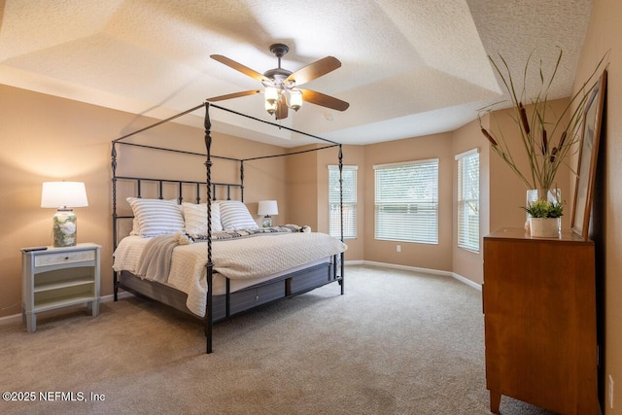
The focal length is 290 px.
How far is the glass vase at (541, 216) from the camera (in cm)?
163.7
